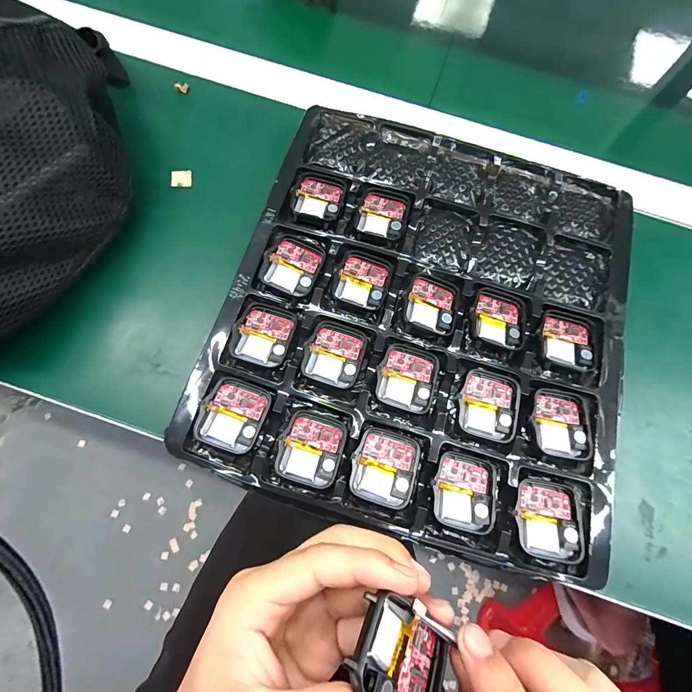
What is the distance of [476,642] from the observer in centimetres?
14.9

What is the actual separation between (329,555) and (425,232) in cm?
21.9

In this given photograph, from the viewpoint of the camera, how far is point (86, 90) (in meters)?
0.235

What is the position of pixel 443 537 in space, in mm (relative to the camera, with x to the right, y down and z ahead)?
(58, 114, 214)

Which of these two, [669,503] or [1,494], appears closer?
[669,503]

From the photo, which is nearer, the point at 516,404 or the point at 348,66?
the point at 516,404

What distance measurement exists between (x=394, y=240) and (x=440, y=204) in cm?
5.3

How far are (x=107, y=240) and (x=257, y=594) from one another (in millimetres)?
246

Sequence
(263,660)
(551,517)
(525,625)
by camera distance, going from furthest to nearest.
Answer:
(525,625) > (551,517) > (263,660)

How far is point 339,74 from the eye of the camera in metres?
1.129

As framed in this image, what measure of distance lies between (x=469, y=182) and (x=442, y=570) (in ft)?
2.916

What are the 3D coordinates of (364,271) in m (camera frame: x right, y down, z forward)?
(0.013, -0.053, 0.255)

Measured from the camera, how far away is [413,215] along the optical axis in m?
0.268

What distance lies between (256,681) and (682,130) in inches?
56.22

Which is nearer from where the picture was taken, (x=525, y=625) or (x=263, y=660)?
(x=263, y=660)

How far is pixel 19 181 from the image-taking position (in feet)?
0.687

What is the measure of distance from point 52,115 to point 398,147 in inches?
9.27

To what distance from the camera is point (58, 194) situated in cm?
22.4

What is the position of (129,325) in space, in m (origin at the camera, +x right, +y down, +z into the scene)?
(-0.155, -0.014, 0.257)

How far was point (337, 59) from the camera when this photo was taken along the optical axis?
1.091 metres

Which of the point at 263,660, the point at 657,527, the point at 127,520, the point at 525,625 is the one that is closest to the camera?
the point at 263,660

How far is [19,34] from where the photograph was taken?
22.8 cm

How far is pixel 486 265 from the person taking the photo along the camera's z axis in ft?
0.866
